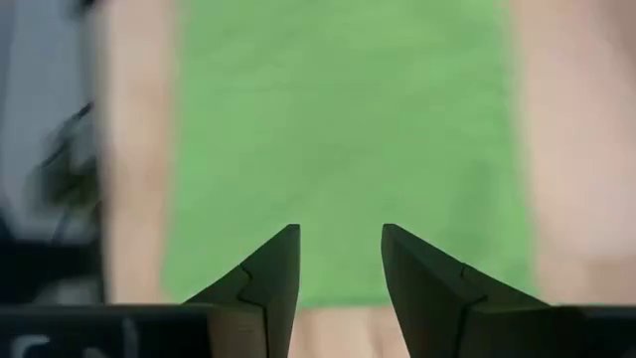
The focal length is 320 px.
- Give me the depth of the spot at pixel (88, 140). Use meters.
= 0.353
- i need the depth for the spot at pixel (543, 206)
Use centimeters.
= 21.0
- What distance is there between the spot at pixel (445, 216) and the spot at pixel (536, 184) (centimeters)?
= 6.1
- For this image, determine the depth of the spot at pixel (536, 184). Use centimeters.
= 21.3
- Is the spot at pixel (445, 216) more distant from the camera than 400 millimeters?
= no
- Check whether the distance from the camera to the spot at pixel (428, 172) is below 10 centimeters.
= no
